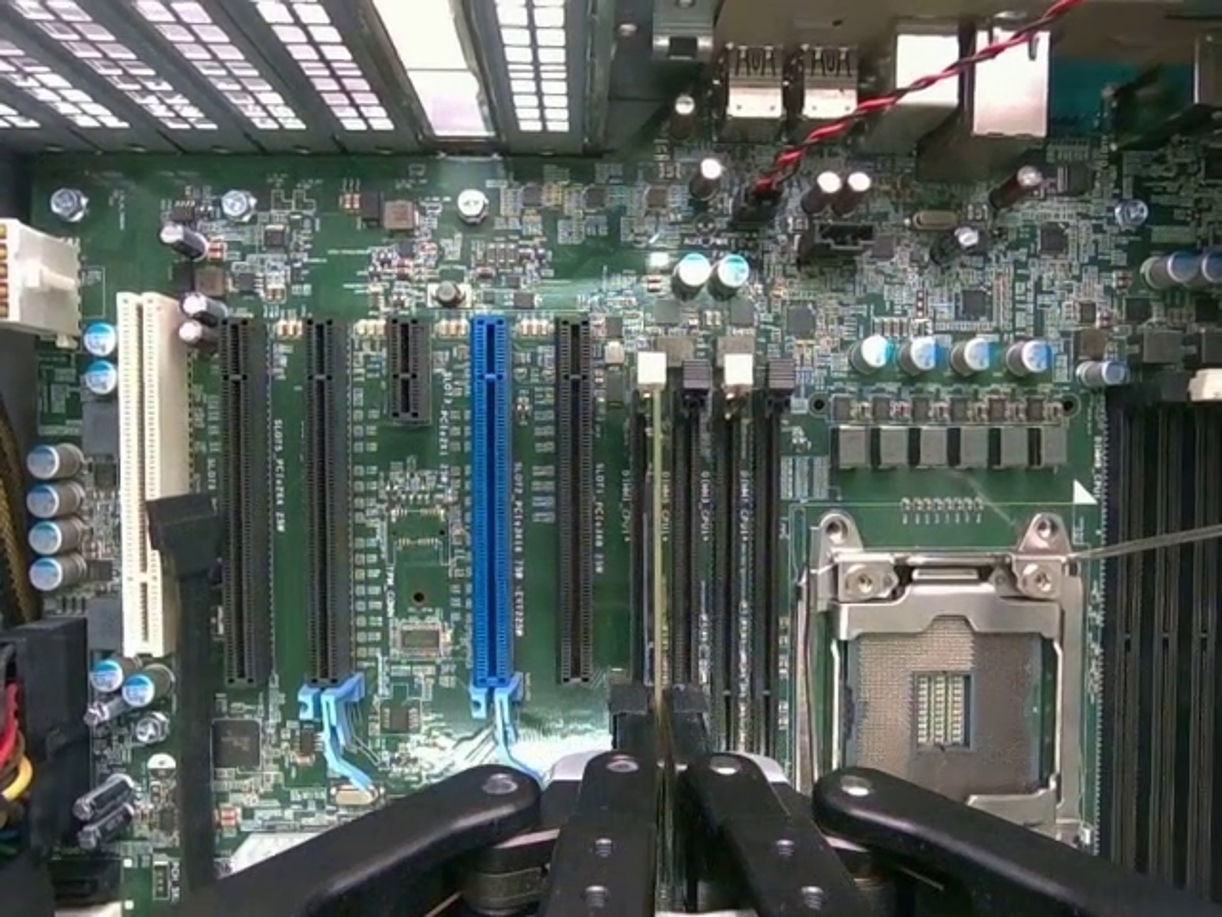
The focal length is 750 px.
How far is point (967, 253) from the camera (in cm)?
19.4
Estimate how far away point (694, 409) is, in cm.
18.1
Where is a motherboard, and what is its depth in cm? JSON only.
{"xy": [541, 430], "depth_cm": 19.2}
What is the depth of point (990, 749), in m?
0.195
